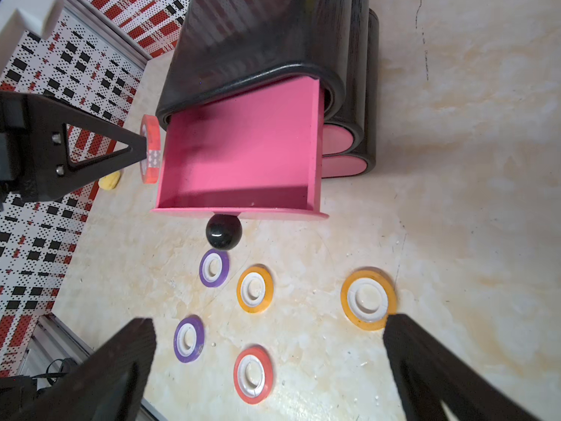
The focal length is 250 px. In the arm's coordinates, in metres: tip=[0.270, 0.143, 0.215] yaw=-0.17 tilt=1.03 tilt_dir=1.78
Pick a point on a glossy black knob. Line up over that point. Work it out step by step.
Glossy black knob: at (225, 225)
Spot straight below the gripper: (374, 332)
Offset right in the picture ≈ -0.078 m
Offset up in the picture ≈ 0.074 m
Picture right, in the arm's axes = (cos(yaw), sin(yaw)) = (cos(-0.17), sin(-0.17)) = (0.986, -0.169)
Picture up, in the arm's axes = (-sin(yaw), cos(yaw)) = (0.169, 0.986)
Move = offset right * picture right + offset up * picture up = -0.078 * (0.986, -0.169) + 0.074 * (0.169, 0.986) = (-0.064, 0.086) m
Target = tip + move = (0.270, 0.143) + (-0.064, 0.086) = (0.206, 0.229) m
Length of the move = sqrt((-0.064)^2 + 0.086^2) = 0.107 m
Lined up already (within 0.02 m)? 0.107 >= 0.02, so no
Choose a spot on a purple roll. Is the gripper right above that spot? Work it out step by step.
Purple roll: at (187, 353)
Spot straight below the gripper: (374, 332)
Offset right in the picture ≈ -0.263 m
Offset up in the picture ≈ -0.031 m
Picture right, in the arm's axes = (cos(yaw), sin(yaw)) = (cos(-0.17), sin(-0.17)) = (0.986, -0.169)
Picture up, in the arm's axes = (-sin(yaw), cos(yaw)) = (0.169, 0.986)
Move = offset right * picture right + offset up * picture up = -0.263 * (0.986, -0.169) + (-0.031) * (0.169, 0.986) = (-0.265, 0.014) m
Target = tip + move = (0.270, 0.143) + (-0.265, 0.014) = (0.005, 0.157) m
Length of the move = sqrt((-0.265)^2 + 0.014^2) = 0.265 m
Lined up (within 0.02 m)? 0.265 >= 0.02, so no
